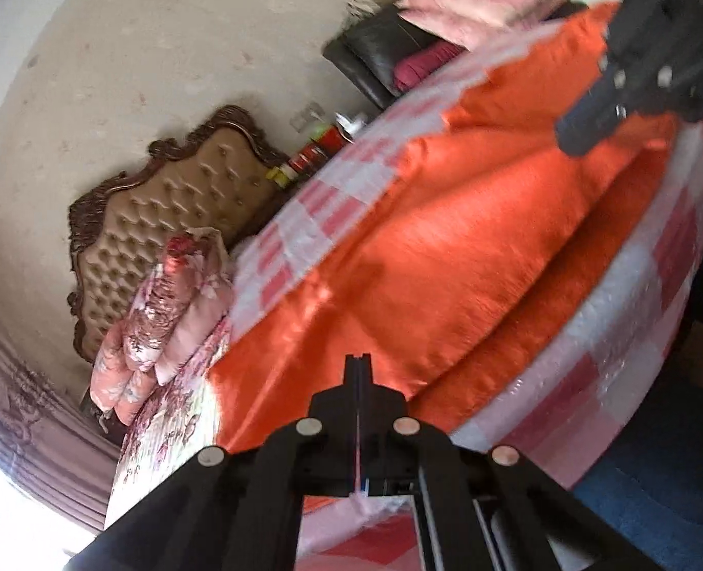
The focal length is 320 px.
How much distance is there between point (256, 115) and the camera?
1424mm

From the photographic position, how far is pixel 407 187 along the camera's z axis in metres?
0.270

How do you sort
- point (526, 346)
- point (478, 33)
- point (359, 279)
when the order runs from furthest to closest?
point (478, 33)
point (359, 279)
point (526, 346)

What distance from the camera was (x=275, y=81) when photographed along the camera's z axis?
1.353m

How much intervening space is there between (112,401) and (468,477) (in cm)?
200.5

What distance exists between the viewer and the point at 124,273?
5.184ft

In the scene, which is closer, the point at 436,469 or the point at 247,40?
the point at 436,469

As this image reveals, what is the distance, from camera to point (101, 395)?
131.0 cm

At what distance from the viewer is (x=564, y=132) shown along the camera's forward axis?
0.350 ft

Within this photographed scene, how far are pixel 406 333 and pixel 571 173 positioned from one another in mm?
120

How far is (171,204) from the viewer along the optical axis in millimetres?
1471

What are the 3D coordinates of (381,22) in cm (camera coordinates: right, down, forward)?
(12.2, -113.1, 100.7)

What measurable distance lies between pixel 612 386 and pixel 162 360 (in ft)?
5.010

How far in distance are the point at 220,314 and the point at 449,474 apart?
50.91 inches

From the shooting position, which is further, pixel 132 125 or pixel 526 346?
pixel 132 125

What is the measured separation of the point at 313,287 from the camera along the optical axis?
0.847ft

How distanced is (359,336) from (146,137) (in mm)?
1811

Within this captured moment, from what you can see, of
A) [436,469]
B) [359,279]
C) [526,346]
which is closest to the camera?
[436,469]

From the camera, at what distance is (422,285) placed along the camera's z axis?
17.7 cm

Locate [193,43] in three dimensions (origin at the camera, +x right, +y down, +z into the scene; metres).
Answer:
(-0.839, -1.271, 1.137)

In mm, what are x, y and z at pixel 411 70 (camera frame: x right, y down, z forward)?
(219, -811, 980)

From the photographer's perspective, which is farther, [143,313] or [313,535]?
[143,313]

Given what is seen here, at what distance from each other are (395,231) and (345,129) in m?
1.289
